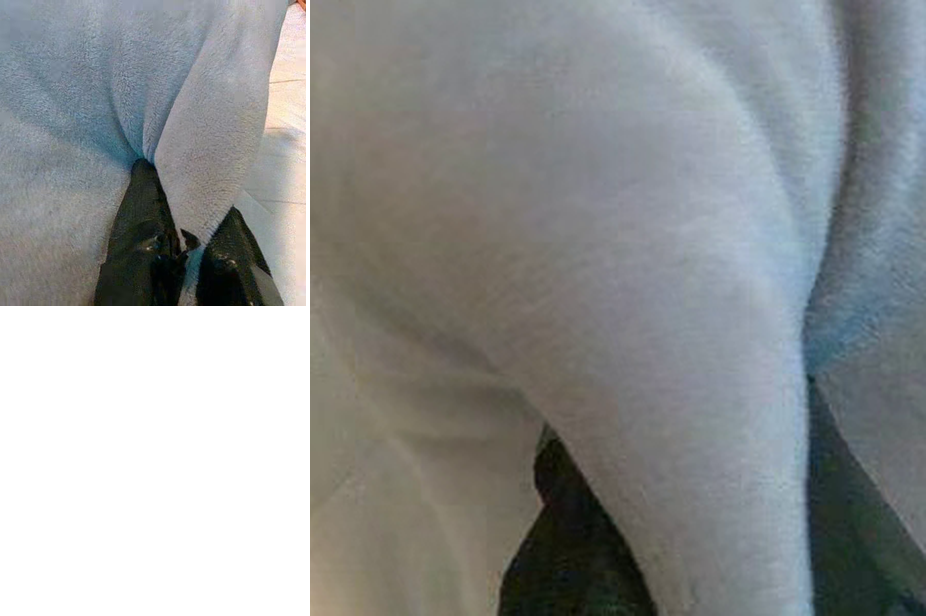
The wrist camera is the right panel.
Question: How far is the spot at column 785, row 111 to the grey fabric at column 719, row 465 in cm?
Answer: 3.3 cm

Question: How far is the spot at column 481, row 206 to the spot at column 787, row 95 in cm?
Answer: 2.9 cm

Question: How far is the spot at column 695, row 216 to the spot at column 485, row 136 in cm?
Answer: 1.9 cm

